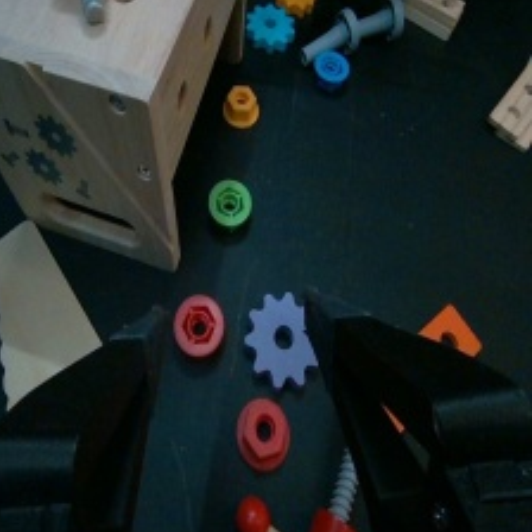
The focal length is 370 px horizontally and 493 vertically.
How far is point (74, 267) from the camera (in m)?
0.264
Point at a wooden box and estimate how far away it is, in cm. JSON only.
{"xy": [91, 70], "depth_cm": 16.8}
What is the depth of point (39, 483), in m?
0.068
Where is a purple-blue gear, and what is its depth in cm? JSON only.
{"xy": [283, 340], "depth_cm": 24.7}
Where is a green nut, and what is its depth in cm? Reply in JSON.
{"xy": [229, 200], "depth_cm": 28.0}
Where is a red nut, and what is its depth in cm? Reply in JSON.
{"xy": [264, 435], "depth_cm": 22.4}
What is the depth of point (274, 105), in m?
0.329
